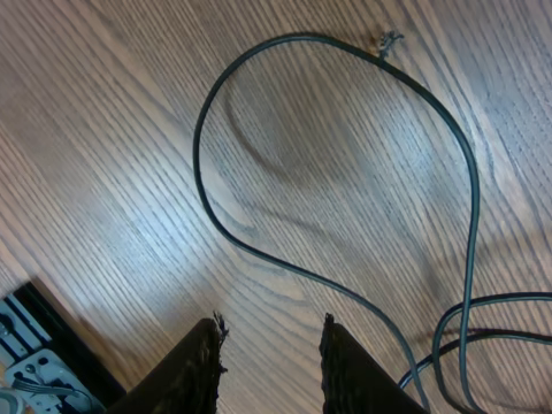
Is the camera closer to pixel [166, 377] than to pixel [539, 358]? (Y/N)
Y
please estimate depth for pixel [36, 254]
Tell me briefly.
Close to 31.1 cm.
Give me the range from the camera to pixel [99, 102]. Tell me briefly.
Pixel [99, 102] sits about 25.7 cm away.
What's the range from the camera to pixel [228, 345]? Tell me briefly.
30.7 cm.
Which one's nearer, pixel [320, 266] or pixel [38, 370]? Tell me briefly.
Looks like pixel [320, 266].
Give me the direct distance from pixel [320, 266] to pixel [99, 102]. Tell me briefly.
roughly 19.2 cm
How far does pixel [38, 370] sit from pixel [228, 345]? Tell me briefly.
Roughly 17.3 cm.
